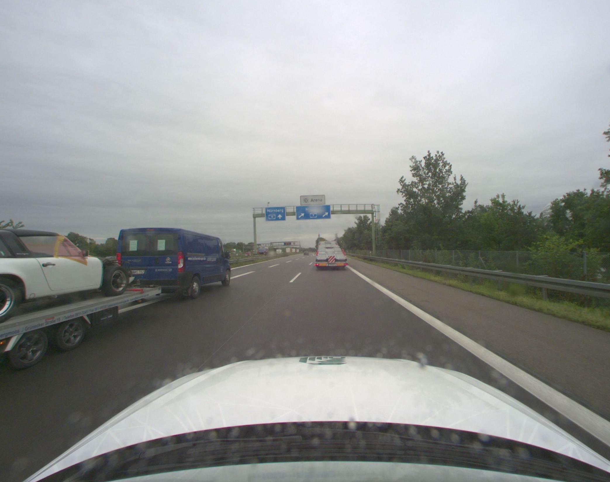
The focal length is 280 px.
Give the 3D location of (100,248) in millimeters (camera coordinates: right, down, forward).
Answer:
(-5096, 185, 7363)

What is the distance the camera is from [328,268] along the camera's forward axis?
21.2m

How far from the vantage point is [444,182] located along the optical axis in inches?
1171

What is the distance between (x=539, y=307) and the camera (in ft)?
21.6

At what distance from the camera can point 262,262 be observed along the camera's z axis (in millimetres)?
38483

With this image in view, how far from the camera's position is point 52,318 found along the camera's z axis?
425 cm

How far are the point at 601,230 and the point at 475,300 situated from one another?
879 centimetres

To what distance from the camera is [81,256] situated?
7221mm

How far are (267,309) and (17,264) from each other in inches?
183

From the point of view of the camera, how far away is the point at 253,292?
10.6m

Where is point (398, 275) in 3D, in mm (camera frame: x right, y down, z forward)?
(5505, 2002, 16330)

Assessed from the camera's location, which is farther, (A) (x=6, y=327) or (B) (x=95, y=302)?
(B) (x=95, y=302)

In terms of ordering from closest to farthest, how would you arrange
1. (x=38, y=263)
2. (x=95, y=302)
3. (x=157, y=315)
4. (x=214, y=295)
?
(x=38, y=263) → (x=95, y=302) → (x=157, y=315) → (x=214, y=295)

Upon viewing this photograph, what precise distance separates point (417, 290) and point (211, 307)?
709 centimetres

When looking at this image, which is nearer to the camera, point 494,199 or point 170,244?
point 170,244

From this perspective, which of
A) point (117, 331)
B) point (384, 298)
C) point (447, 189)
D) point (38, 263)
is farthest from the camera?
point (447, 189)

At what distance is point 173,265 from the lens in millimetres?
7981

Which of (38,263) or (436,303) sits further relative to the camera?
(436,303)

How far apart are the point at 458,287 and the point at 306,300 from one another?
20.6 feet

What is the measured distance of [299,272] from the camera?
19.7 m

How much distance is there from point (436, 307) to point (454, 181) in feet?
81.7

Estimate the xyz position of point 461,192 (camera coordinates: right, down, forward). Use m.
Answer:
(15.25, -4.66, 26.90)

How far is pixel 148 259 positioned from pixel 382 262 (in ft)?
83.3
